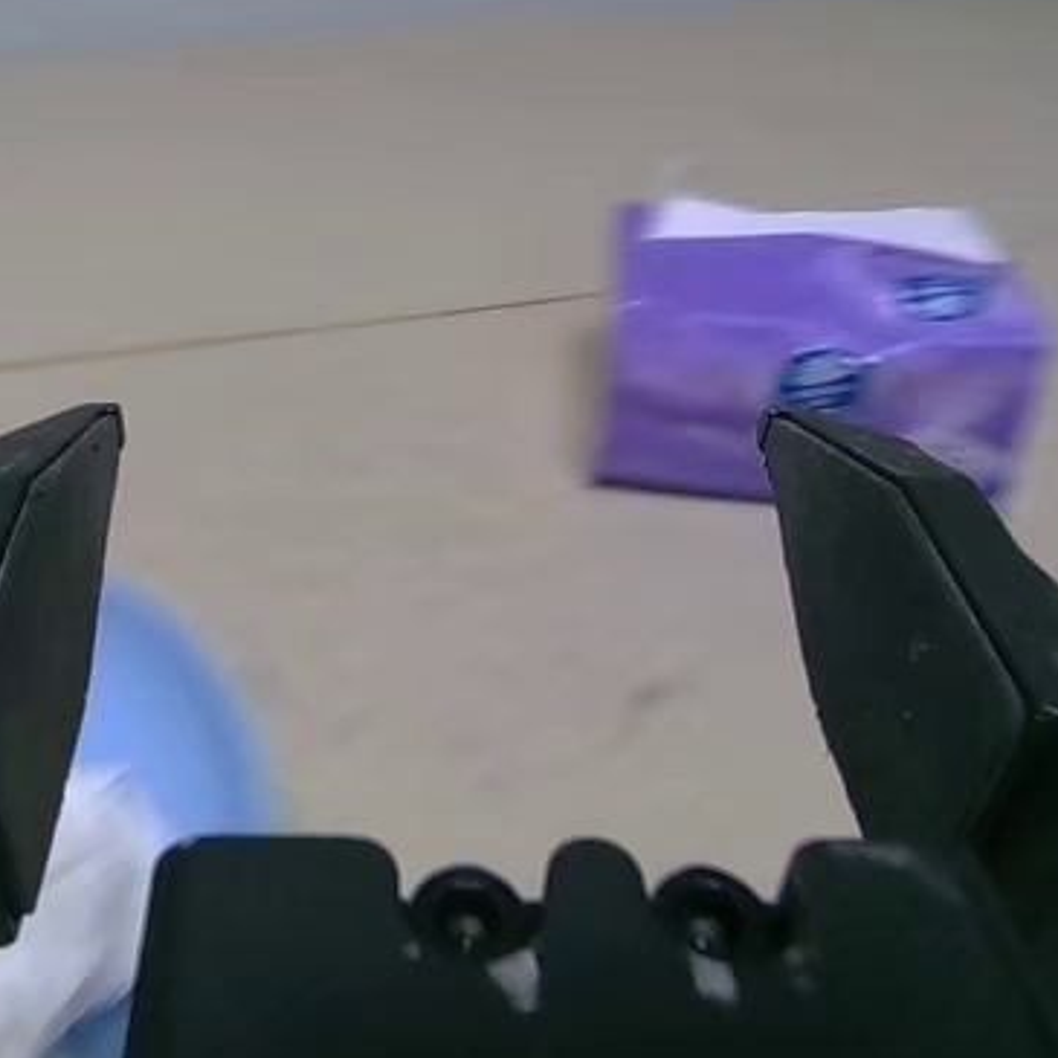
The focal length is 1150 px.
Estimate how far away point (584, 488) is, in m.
0.346
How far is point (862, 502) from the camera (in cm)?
10.5
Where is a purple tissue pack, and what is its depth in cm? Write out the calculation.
Location: (879, 317)
Edges: (606, 342), (1043, 363)
Span in pixels = √((1043 − 606)² + (363 − 342)²) = 438 px
Actual span ≈ 11.6 cm
Distance = focal length × actual span ÷ span in pixels = 1150 × 11.6 ÷ 438 = 30.5 cm
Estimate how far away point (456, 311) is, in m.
0.458
